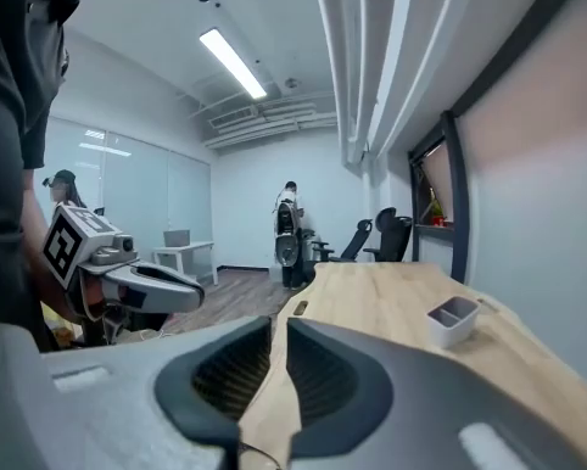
does the camera sit more than 5m from pixel (284, 147)
True or false?

false

Find a standing person and give the pixel.

(286, 214)

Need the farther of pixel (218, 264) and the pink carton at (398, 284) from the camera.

no pink carton in this image

